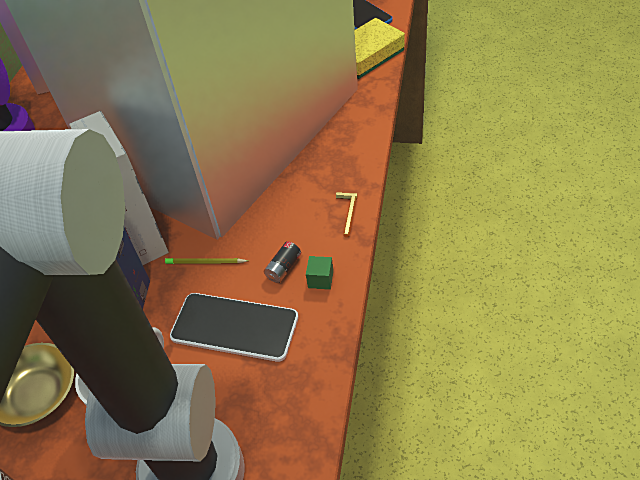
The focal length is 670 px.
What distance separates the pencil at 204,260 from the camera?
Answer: 34.4 in
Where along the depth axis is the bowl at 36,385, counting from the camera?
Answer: 30.7 in
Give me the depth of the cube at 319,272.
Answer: 32.2 in
